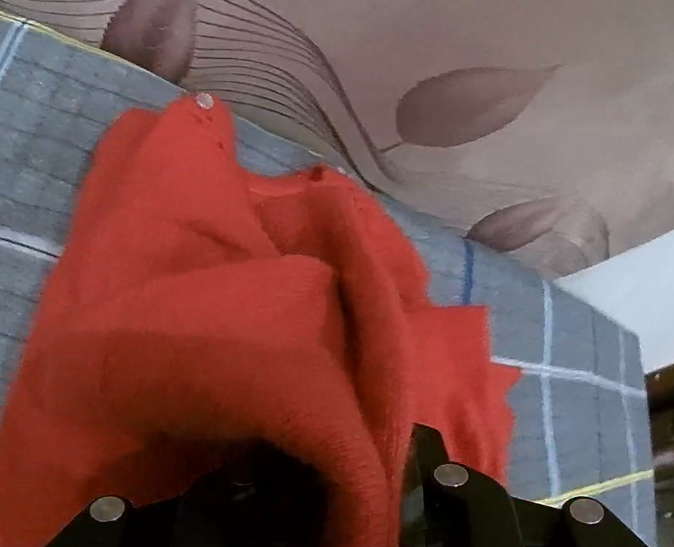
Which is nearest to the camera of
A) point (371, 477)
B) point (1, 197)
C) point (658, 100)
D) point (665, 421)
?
point (371, 477)

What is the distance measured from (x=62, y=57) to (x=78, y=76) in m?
0.016

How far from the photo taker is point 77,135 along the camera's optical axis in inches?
6.85

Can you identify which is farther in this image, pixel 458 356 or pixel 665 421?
pixel 665 421

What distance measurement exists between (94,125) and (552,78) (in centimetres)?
21.5

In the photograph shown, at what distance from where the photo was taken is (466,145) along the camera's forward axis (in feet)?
0.769

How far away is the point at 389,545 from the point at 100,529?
55mm

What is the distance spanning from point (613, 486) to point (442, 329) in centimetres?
31.3

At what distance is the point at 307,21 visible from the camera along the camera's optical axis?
0.175 m

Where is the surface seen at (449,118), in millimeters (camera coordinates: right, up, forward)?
(57, 79, 215)

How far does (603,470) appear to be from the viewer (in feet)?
1.144

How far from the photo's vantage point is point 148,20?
17.8 cm

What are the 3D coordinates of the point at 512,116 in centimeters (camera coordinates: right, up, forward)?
(9.0, 8.0, 20.7)

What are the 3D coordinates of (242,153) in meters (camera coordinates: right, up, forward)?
(-0.050, 0.063, 0.227)

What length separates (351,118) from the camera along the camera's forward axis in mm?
228

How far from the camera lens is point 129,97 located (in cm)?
19.4

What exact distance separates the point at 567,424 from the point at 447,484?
0.316 meters

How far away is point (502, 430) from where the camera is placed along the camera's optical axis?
0.795 ft

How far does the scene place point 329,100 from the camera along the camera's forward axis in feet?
0.714

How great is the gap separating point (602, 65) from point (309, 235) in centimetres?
15.5

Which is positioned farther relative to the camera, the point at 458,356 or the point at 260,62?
the point at 458,356

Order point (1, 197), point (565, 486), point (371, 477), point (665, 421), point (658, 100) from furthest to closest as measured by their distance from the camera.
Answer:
point (665, 421) > point (565, 486) > point (658, 100) > point (1, 197) > point (371, 477)

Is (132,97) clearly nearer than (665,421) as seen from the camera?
Yes
